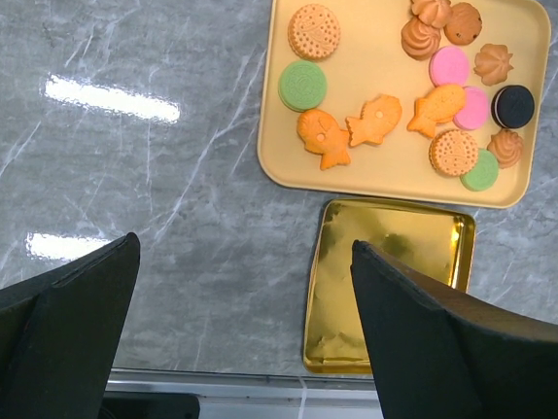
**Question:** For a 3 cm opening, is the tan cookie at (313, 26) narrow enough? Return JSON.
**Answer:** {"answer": false}

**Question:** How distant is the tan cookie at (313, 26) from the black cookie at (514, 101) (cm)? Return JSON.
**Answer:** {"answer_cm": 23.4}

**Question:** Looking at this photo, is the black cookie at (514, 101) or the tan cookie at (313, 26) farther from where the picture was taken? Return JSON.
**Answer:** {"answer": "black cookie"}

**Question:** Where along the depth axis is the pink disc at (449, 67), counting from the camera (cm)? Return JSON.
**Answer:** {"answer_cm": 38.0}

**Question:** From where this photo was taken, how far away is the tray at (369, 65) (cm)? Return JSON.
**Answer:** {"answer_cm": 36.5}

